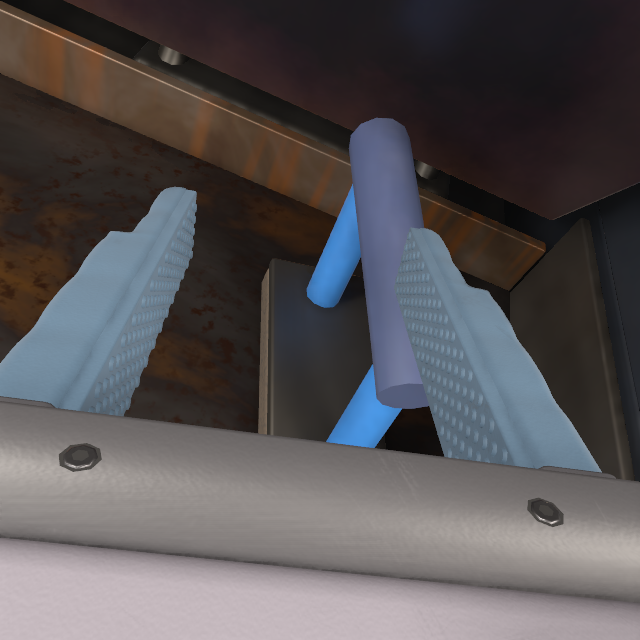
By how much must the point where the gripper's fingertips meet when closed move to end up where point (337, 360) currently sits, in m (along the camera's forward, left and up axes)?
(0.210, -0.019, -0.056)

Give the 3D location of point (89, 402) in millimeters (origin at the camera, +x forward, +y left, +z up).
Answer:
(99, 39, -14)

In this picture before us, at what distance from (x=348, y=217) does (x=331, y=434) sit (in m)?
0.143

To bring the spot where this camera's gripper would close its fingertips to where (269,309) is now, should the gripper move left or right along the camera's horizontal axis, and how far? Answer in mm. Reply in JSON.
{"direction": "left", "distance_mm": 29}

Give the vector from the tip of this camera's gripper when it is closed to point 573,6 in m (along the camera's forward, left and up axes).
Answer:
(0.066, -0.123, 0.117)

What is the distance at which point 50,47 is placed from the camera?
0.491 meters

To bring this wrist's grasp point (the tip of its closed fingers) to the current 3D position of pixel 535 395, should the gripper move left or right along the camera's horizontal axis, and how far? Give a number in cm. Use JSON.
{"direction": "right", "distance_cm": 5.1}

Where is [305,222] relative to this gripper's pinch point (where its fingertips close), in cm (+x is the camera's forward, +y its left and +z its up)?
(33.4, 0.6, 6.1)

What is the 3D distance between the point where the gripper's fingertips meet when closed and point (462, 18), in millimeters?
181

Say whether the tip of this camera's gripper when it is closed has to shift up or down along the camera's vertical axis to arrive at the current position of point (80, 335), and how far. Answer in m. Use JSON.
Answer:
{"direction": "down", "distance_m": 0.030}

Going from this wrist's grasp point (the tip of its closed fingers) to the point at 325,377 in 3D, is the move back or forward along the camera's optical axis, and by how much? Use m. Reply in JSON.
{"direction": "forward", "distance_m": 0.198}

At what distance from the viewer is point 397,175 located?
1.129 feet

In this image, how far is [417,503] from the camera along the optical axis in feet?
0.242

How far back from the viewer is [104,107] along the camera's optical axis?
524mm

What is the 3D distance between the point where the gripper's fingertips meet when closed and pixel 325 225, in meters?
0.347

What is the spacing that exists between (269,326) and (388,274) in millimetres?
138

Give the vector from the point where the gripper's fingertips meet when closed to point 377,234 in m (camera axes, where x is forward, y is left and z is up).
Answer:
(0.115, -0.038, 0.019)

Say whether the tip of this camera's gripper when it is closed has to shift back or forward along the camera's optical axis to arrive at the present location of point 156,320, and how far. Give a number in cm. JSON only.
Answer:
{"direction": "back", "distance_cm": 5.2}

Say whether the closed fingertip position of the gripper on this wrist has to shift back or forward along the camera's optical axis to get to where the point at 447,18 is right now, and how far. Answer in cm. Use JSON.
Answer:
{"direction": "forward", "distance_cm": 10.3}
